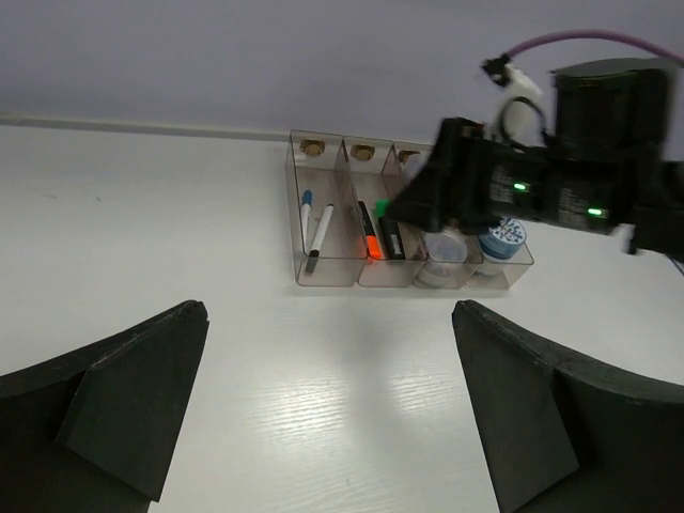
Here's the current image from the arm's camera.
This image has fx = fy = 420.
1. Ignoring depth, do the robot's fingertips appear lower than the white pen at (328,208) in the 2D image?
Yep
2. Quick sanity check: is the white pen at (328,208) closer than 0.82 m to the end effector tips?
Yep
